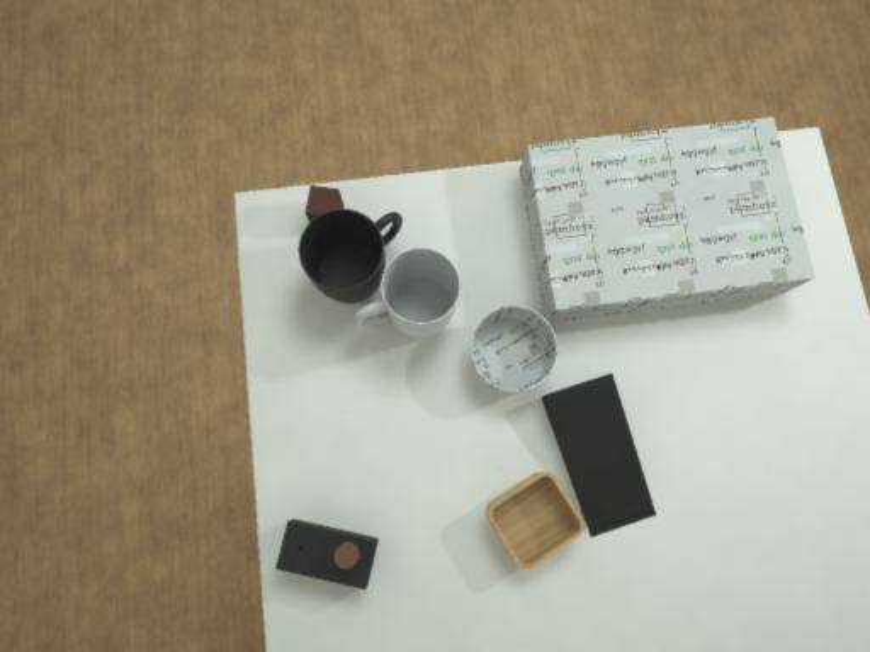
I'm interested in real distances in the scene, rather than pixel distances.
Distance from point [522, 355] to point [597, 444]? 4.5 inches.
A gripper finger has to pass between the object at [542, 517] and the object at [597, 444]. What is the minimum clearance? 0.3 inches.
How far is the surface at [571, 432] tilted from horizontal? 12°.
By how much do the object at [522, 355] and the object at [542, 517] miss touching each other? 3.1 inches.
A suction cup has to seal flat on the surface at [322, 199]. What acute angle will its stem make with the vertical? 0°.
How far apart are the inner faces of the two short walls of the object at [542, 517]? 2.6 inches.
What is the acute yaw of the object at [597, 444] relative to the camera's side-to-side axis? 72°.
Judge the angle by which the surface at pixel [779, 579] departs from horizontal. 0°.
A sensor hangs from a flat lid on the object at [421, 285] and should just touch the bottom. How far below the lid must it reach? 3.3 inches.
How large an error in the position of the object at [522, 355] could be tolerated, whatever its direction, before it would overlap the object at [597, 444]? 0.5 inches.
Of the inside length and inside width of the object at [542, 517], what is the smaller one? 2.4 inches.
